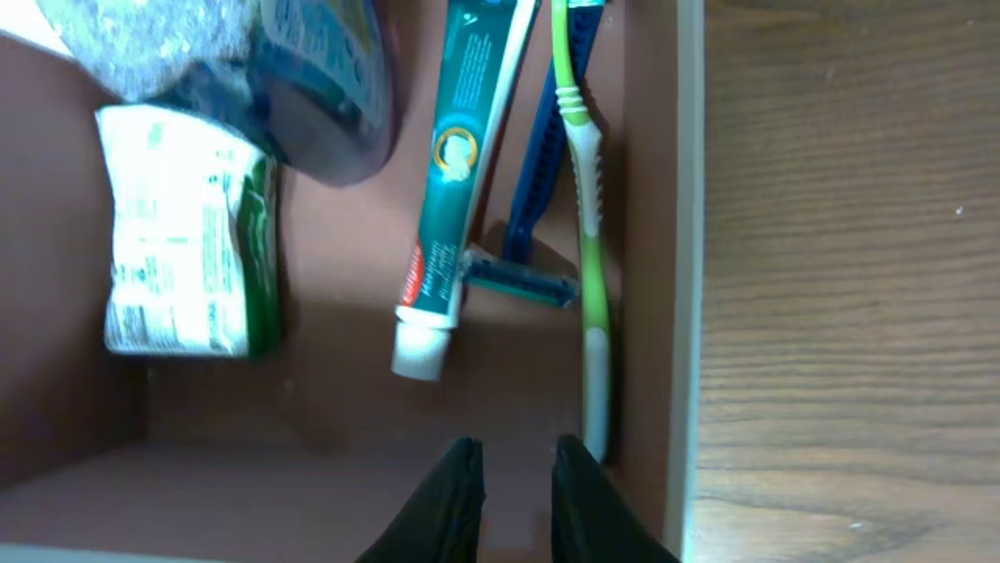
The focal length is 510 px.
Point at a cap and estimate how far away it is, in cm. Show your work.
Location: (422, 343)
Edge pixels: (394, 347), (443, 357)
Size in pixels = sqrt((443 - 394)**2 + (357 - 347)**2) = 50 px
True size ~ 1.7 cm
Depth = focal length * true size / size in pixels = 510 * 1.7 / 50 = 17.3 cm
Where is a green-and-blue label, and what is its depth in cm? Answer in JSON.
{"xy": [477, 32], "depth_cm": 17.3}
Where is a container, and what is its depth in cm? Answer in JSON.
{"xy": [230, 460], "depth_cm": 18.3}
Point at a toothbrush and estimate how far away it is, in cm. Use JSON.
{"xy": [582, 130], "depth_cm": 18.0}
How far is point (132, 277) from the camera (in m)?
0.166
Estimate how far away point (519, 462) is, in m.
0.188
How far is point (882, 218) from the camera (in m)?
0.176
